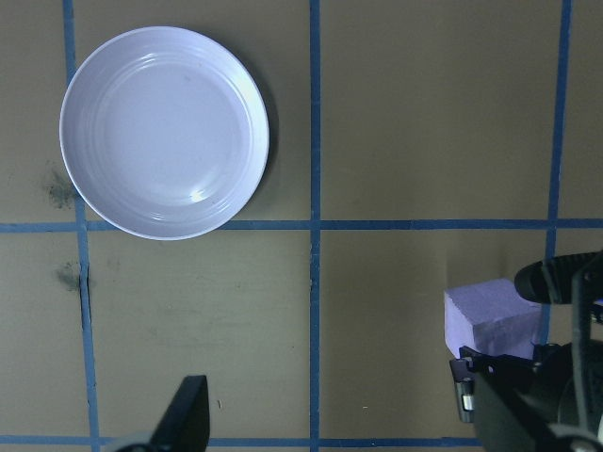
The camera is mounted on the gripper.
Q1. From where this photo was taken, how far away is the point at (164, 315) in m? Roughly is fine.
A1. 0.46 metres

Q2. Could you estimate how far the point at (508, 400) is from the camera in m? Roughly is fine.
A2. 0.12 metres

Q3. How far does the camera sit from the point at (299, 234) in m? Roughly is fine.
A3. 0.45 metres

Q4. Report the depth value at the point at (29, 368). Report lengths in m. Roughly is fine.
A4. 0.47 metres

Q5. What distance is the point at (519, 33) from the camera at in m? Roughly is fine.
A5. 0.42 metres

